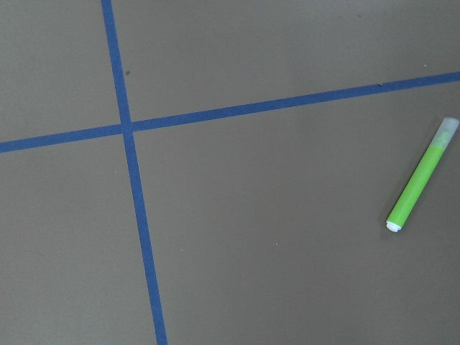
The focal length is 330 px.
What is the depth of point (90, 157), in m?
0.34
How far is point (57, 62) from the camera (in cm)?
33.6
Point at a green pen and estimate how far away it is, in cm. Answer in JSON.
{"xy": [412, 190], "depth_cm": 34.4}
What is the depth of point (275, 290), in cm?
34.5
